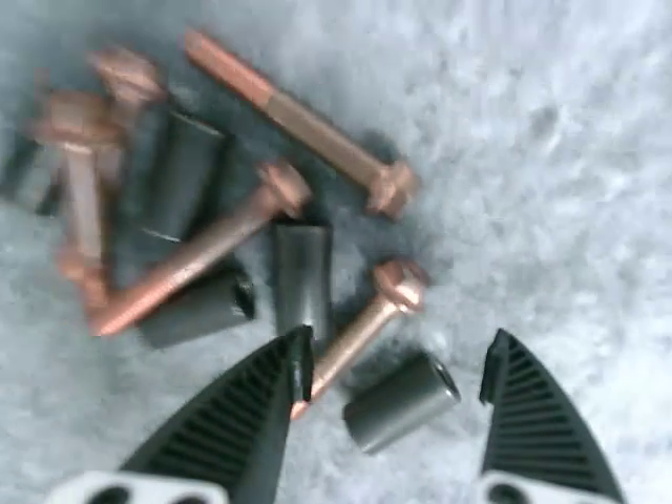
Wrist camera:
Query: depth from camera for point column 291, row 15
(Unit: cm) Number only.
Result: 12.7
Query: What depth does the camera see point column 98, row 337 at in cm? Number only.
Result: 15.7
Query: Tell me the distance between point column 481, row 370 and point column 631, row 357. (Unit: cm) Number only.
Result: 4.4
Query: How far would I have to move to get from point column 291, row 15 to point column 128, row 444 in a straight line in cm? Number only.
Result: 14.9
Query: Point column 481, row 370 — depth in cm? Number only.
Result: 14.7
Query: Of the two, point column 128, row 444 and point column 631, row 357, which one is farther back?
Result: point column 128, row 444
